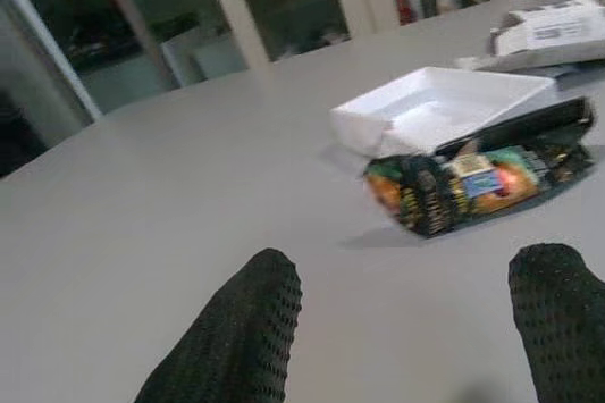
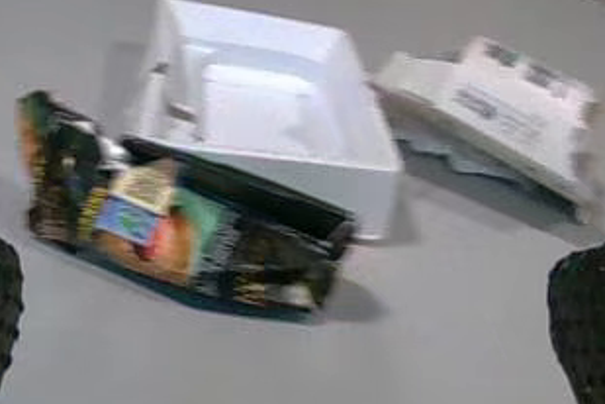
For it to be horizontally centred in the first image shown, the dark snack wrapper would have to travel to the left.
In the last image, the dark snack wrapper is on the left.
